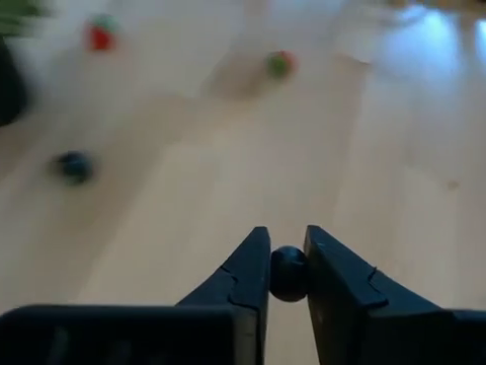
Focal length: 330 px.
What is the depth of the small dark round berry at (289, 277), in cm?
9.6
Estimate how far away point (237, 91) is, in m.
0.318
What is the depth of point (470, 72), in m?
0.382
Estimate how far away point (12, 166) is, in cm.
24.6
